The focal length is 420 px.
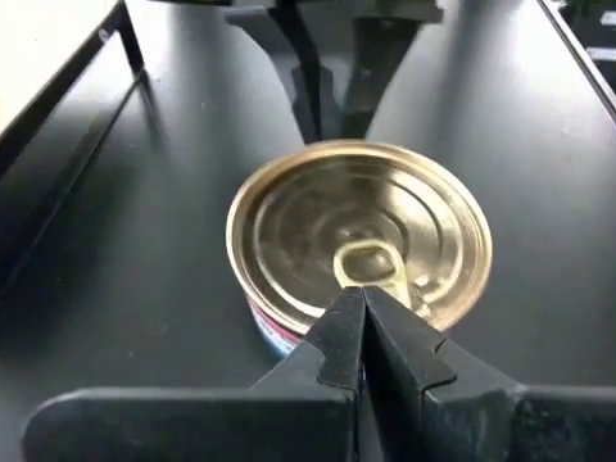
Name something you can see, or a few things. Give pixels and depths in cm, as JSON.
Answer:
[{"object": "black table", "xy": [556, 193], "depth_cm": 21.1}, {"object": "gold-lid can", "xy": [361, 238], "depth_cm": 13.5}]

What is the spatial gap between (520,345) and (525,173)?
10.3cm

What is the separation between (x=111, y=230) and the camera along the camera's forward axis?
0.645 feet

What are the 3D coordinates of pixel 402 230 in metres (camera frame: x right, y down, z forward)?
(0.031, 0.000, 0.136)

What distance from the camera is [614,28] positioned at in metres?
0.492

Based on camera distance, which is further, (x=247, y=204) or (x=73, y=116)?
(x=73, y=116)

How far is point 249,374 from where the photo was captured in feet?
0.504

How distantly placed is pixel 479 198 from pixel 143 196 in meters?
0.169

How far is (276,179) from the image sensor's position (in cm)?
14.1

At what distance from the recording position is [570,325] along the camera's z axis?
164 mm

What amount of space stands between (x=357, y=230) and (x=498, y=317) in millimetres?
78

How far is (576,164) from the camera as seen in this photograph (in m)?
0.224

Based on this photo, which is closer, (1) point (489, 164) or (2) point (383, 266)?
(2) point (383, 266)

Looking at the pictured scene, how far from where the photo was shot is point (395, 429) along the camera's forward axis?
2.81 inches

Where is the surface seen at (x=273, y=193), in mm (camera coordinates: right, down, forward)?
(-11, -13, 140)

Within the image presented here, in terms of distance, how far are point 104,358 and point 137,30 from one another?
0.262 metres

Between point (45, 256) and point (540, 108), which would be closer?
point (45, 256)

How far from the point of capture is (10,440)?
14.1 cm
